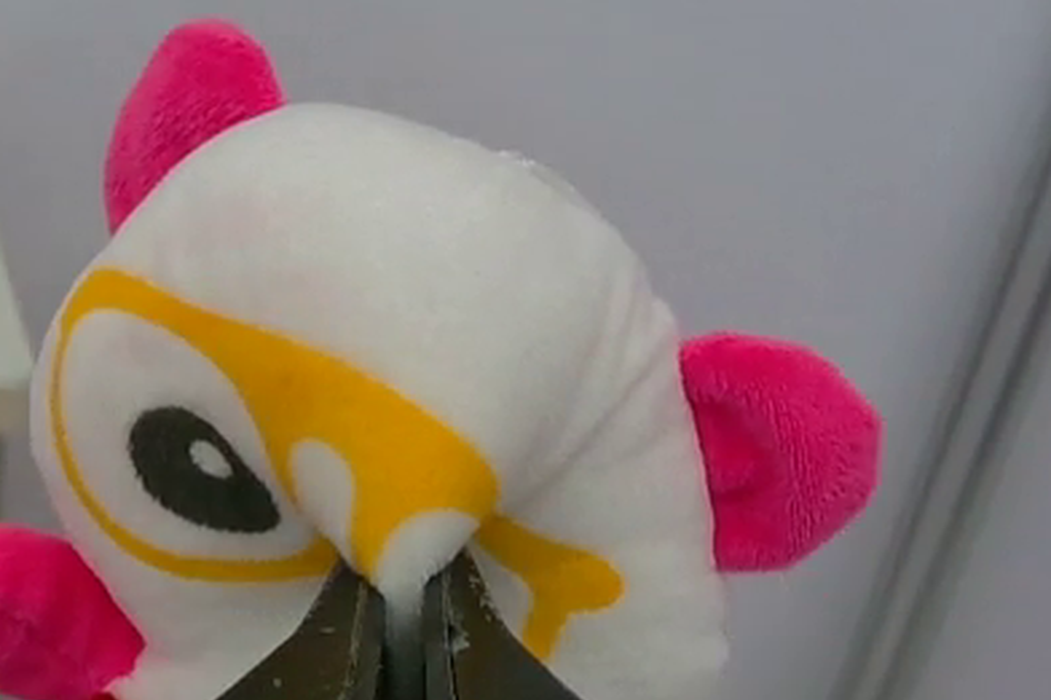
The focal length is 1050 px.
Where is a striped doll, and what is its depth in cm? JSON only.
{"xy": [357, 341], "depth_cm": 13.5}
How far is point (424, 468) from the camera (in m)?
0.13
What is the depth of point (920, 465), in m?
0.60
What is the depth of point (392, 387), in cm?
13.3
